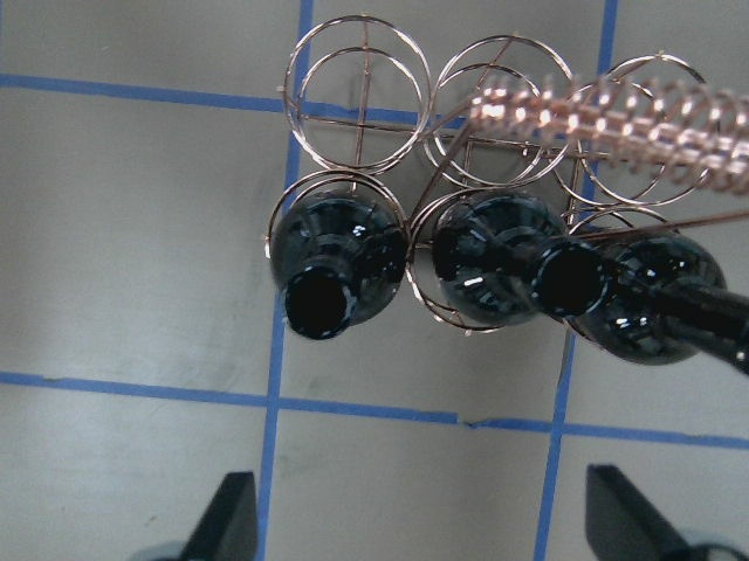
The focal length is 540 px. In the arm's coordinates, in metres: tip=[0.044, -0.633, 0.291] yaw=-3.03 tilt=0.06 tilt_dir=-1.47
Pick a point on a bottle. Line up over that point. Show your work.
Bottle: at (508, 262)
Spot straight below the gripper: (393, 338)
Offset right in the picture ≈ 0.046 m
Offset up in the picture ≈ 0.063 m
Picture right, in the arm's axes = (cos(yaw), sin(yaw)) = (cos(-3.03), sin(-3.03)) = (-0.994, -0.111)
Picture up, in the arm's axes = (-sin(yaw), cos(yaw)) = (0.111, -0.994)
Move = offset right · picture right + offset up · picture up = 0.046 · (-0.994, -0.111) + 0.063 · (0.111, -0.994) = (-0.039, -0.068) m
New position = tip + move = (0.044, -0.633) + (-0.039, -0.068) = (0.005, -0.701) m
Distance to move = √((-0.039)² + (-0.068)²) = 0.078 m
Already lined up (within 0.02 m)? 0.078 ≥ 0.02, so no
